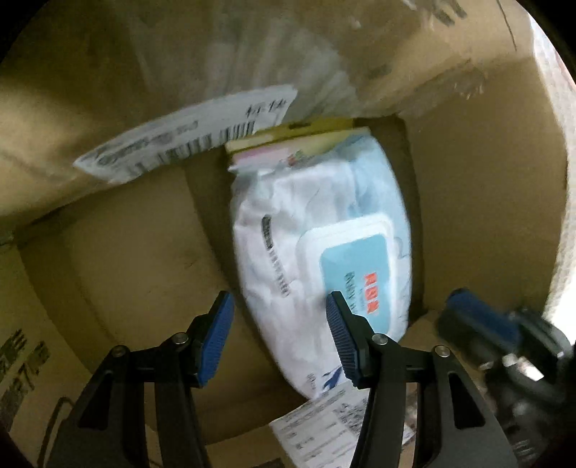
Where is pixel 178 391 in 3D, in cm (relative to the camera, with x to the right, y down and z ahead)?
(-3.1, 4.6, 4.9)

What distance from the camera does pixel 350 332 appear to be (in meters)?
0.09

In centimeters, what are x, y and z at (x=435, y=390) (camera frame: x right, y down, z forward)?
(5.0, 5.1, 4.8)

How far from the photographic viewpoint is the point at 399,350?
6.8cm

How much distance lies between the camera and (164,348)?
0.220ft

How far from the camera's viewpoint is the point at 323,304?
0.14 m

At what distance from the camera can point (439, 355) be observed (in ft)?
0.20

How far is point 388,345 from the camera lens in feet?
0.23

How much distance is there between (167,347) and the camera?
0.07 m

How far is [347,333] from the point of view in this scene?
0.283 ft

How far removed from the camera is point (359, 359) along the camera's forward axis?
7.0 cm
